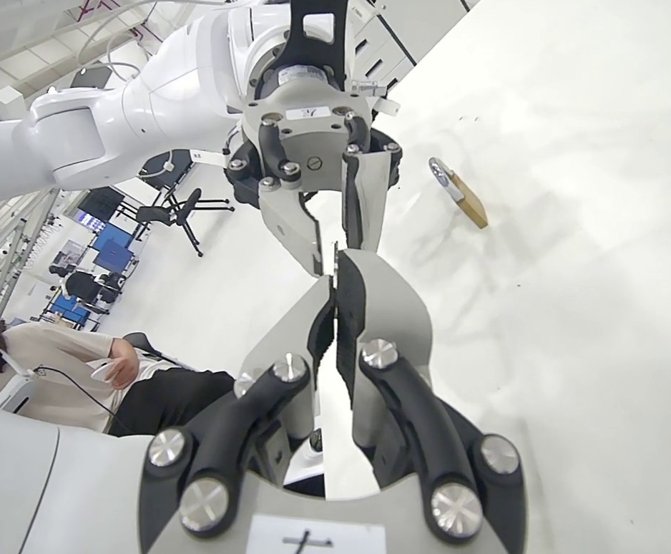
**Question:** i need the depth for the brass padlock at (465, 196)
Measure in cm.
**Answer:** 26.5 centimetres.

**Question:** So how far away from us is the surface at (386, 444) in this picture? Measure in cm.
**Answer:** 8.3 centimetres.

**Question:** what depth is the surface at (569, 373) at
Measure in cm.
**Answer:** 18.3 centimetres.

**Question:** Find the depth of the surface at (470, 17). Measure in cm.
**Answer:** 46.0 centimetres.

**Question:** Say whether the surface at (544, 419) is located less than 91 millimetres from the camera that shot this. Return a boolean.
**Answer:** False

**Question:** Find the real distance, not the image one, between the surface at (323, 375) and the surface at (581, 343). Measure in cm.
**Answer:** 21.5 centimetres.

